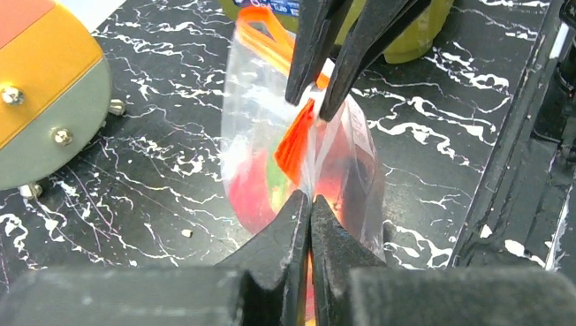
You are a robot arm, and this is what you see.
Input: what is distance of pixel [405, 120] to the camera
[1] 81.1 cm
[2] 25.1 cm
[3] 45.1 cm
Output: 3
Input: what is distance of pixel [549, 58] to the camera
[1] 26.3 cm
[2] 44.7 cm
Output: 2
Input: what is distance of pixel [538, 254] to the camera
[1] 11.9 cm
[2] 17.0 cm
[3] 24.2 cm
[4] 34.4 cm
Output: 4
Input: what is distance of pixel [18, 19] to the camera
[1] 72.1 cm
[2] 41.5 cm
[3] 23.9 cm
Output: 2
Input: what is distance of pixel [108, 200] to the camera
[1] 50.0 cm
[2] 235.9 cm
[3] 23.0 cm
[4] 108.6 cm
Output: 1
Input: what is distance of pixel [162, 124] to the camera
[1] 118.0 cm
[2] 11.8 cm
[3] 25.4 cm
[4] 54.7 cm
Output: 4
